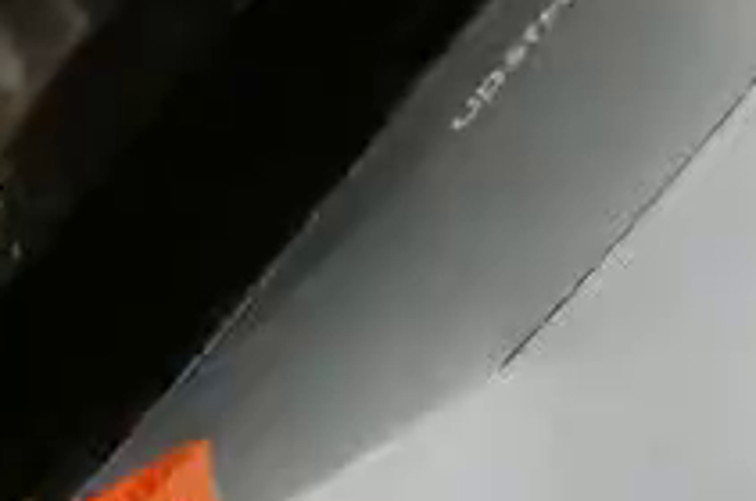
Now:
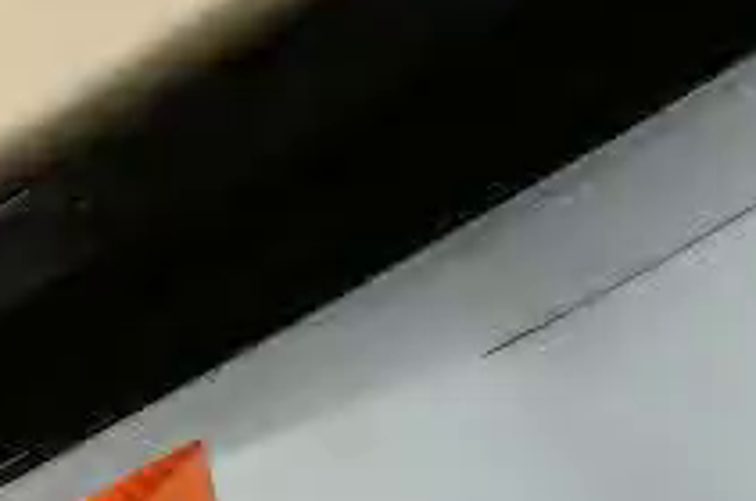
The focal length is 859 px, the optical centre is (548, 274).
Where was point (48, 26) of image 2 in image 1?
out of view
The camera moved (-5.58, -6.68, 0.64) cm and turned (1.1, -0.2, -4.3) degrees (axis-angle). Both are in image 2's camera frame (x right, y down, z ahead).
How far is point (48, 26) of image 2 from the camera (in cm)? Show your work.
In image 1: out of view, so can't triangulate
Depth by eye ≈ 13.0 cm
